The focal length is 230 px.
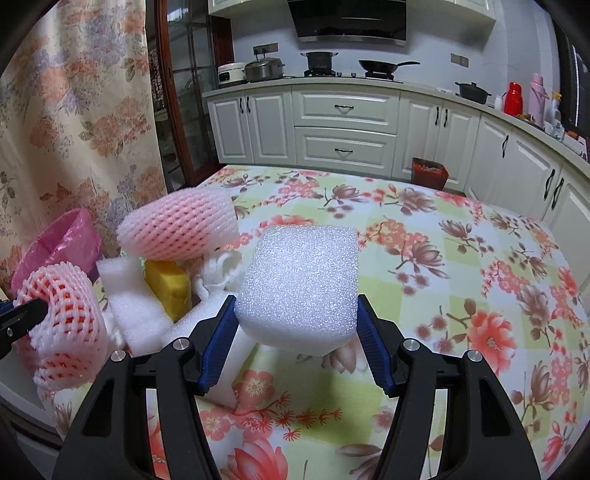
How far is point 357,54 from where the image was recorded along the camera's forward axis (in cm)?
135.2

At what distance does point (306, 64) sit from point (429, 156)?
1.307 meters

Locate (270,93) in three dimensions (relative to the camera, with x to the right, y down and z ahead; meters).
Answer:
(-0.188, -1.078, 1.373)

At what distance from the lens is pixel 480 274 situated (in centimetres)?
21.6

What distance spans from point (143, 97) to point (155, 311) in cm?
62.8

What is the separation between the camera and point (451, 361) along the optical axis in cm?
6.5

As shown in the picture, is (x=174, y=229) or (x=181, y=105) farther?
(x=181, y=105)

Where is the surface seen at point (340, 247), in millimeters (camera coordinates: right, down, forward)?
(24, 2, 124)

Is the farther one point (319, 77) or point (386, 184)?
point (319, 77)

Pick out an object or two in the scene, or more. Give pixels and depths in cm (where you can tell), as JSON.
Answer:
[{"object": "flowered curtain", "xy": [74, 122]}, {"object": "white foam block", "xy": [302, 284], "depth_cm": 11.1}, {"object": "yellow sponge", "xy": [168, 288], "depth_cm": 18.1}, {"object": "small red bin", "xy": [428, 174], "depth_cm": 118.8}]

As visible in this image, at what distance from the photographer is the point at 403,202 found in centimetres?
34.1

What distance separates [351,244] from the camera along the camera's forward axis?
0.126m

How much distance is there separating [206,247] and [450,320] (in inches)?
9.91

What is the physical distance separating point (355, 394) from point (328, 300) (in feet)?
0.341

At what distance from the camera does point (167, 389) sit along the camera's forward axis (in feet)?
0.166

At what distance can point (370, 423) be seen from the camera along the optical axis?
0.125 m

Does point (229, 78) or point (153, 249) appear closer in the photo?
point (153, 249)

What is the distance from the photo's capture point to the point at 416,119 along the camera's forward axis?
1165 mm
